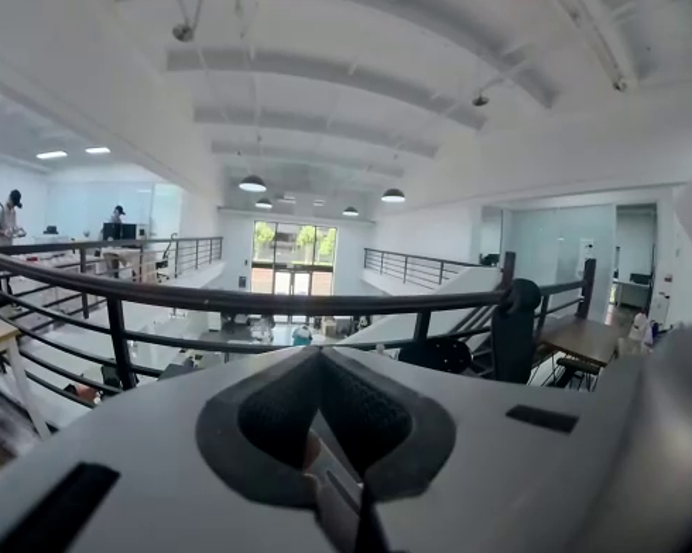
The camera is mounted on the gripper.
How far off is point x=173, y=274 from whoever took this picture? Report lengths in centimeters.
That's 375.7 centimeters.
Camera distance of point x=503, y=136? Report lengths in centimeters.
It's roughly 313.1 centimeters from the lens.
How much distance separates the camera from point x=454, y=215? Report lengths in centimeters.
Its depth is about 471.1 centimeters.
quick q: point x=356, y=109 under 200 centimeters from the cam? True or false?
false
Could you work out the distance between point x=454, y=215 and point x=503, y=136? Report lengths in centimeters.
202.6 centimeters
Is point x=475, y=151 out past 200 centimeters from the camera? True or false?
true
